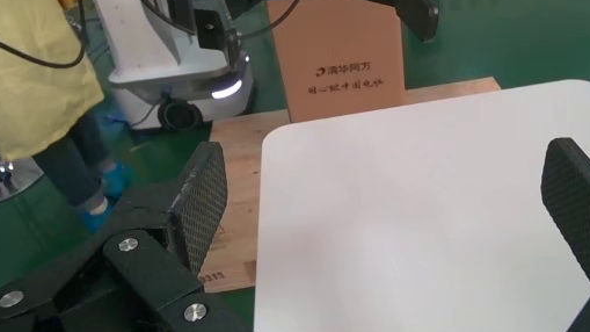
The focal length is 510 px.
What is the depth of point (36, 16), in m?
1.441
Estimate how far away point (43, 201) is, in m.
2.114
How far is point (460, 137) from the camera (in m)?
0.765
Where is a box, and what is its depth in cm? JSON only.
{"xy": [337, 37], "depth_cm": 150.8}
